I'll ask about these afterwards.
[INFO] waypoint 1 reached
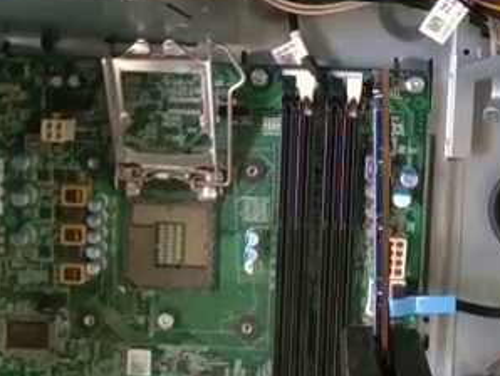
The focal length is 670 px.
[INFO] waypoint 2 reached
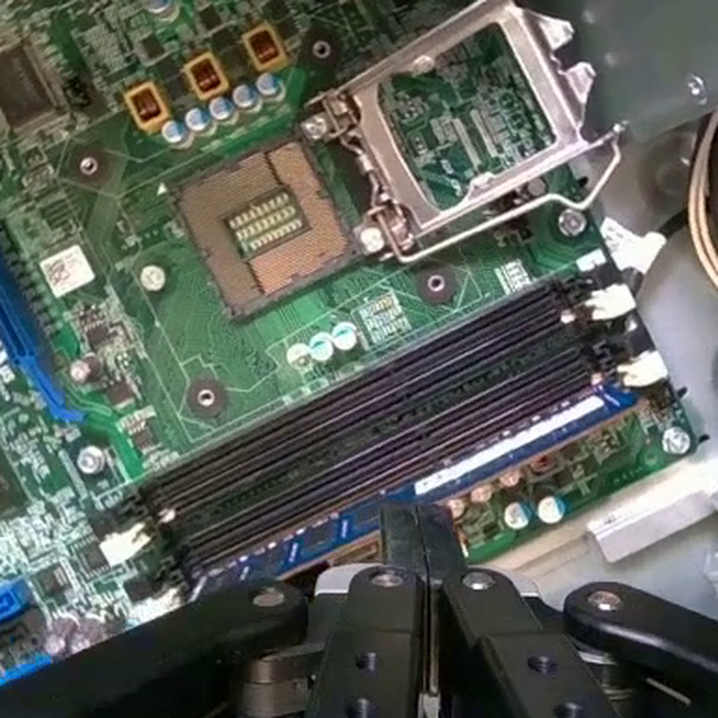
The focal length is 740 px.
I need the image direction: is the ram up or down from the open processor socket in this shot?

Down

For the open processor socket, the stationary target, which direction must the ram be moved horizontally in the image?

Left

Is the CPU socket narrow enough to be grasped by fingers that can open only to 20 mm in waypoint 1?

No

